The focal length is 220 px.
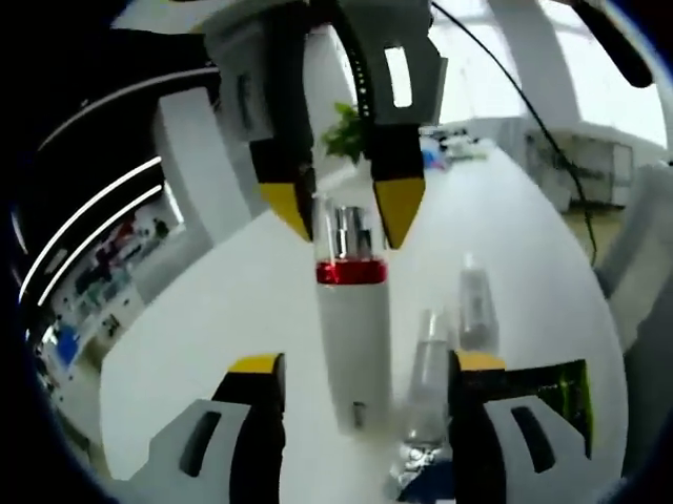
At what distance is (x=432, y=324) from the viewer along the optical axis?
17.8 cm

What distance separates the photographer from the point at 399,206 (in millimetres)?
94

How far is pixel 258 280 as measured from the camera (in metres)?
0.42

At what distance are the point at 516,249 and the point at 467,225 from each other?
4.37 inches

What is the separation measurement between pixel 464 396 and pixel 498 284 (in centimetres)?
20.0

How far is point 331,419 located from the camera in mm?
153

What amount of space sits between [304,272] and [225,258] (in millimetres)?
409

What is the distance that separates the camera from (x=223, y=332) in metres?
0.30

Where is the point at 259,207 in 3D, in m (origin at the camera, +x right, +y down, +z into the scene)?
(-1.412, -0.739, 2.938)

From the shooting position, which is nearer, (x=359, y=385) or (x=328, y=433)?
(x=359, y=385)

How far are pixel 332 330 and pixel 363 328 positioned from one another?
0.01 m

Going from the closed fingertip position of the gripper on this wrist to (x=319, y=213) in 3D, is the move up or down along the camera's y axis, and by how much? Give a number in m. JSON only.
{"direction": "up", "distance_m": 0.074}

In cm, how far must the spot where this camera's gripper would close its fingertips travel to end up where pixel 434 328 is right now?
8.4

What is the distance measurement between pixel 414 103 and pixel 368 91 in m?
0.02

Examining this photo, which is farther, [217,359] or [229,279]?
[229,279]

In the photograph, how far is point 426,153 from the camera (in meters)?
0.78

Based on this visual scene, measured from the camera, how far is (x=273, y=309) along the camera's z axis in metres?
0.32

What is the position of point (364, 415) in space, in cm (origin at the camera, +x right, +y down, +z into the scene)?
(0.4, 9.6, 11.3)

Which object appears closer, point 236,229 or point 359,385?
point 359,385

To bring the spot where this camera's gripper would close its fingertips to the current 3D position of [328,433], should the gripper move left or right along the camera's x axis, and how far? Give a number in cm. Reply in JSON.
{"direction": "left", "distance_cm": 2.1}

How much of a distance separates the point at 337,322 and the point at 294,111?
101 millimetres

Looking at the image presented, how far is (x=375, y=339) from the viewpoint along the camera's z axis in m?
0.11

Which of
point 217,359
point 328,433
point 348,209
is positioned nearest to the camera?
point 348,209

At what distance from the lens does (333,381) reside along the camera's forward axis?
0.370 ft

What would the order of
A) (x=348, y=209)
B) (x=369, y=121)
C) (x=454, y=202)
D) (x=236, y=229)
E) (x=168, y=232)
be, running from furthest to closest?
(x=168, y=232)
(x=236, y=229)
(x=454, y=202)
(x=348, y=209)
(x=369, y=121)

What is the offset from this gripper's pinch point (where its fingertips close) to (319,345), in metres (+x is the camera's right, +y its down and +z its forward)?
(-0.040, 0.046, 0.108)

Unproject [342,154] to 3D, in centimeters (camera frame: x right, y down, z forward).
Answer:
(-6.1, -42.1, 83.5)
